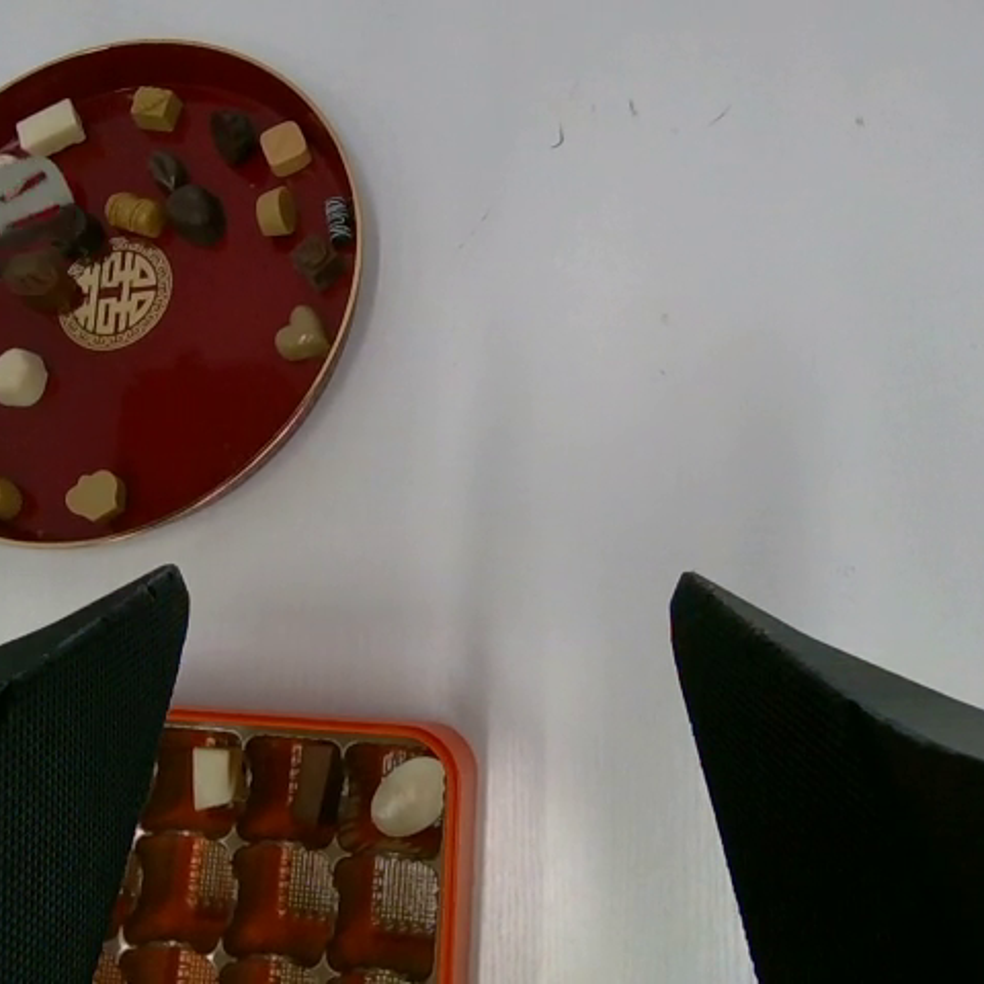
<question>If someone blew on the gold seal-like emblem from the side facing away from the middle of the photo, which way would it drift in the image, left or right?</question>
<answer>right</answer>
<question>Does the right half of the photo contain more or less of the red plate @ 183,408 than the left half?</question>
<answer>less</answer>
